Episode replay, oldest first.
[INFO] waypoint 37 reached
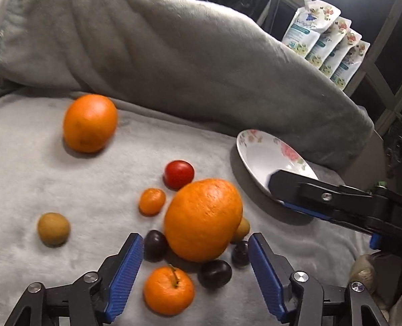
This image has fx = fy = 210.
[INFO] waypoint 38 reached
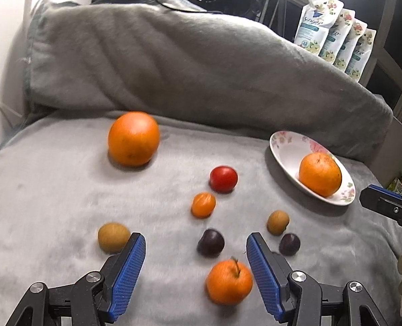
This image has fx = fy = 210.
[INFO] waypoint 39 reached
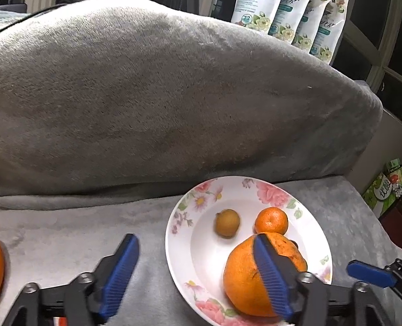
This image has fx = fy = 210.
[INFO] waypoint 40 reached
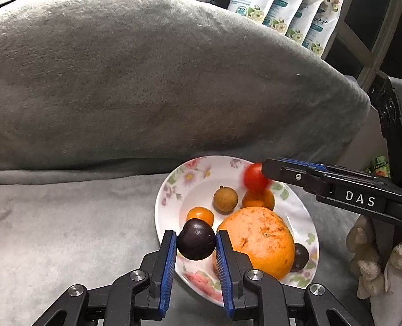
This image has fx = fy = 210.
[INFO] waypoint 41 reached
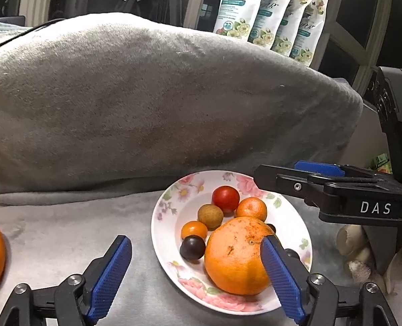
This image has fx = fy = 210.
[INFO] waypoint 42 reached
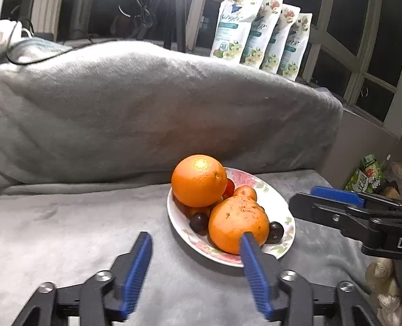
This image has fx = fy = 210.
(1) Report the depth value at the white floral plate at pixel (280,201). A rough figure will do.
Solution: Approx. 298 millimeters.
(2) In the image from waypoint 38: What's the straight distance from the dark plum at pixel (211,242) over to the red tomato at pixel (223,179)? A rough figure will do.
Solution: Approx. 84 millimeters.
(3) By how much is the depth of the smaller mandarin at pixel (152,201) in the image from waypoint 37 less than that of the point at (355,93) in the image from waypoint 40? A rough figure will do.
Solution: 96 millimeters.
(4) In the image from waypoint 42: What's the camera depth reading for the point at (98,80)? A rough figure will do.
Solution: Approx. 198 millimeters.
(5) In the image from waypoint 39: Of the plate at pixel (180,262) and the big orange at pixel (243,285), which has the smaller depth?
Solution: The big orange.
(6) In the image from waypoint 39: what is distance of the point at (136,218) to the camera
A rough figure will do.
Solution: Approx. 202 millimeters.
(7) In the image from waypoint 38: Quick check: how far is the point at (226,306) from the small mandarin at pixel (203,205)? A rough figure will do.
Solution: Approx. 101 millimeters.
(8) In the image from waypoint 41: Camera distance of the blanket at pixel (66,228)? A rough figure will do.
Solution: Approx. 180 millimeters.
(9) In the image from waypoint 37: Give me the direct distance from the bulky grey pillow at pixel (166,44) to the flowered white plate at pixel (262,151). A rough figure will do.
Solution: Approx. 234 millimeters.
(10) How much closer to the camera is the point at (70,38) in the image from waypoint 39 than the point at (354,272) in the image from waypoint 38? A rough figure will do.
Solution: 77 millimeters.
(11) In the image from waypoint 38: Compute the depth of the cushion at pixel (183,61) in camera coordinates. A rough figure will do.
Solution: Approx. 275 millimeters.
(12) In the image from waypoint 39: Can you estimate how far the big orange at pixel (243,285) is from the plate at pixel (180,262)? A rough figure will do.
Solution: Approx. 56 millimeters.
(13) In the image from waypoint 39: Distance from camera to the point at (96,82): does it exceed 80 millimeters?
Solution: Yes.
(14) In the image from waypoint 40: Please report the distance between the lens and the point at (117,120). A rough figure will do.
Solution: Approx. 170 millimeters.
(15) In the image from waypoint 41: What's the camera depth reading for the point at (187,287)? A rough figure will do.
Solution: Approx. 142 millimeters.
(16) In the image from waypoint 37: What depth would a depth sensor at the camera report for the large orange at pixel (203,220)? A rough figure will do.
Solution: Approx. 140 millimeters.
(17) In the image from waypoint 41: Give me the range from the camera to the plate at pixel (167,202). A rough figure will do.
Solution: Approx. 212 millimeters.
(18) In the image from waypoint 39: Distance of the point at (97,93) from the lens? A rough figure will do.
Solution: Approx. 131 millimeters.
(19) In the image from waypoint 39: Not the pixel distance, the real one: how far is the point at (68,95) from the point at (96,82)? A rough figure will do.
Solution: Approx. 24 millimeters.
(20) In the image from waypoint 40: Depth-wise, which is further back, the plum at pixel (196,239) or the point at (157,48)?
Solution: The point at (157,48).
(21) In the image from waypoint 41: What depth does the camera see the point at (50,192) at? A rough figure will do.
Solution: Approx. 207 millimeters.
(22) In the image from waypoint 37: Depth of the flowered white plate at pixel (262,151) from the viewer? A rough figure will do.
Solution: Approx. 351 millimeters.
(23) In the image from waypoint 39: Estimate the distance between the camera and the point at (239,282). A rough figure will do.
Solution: Approx. 128 millimeters.
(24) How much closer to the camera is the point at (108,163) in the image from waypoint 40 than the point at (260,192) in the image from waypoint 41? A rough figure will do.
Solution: 50 millimeters.
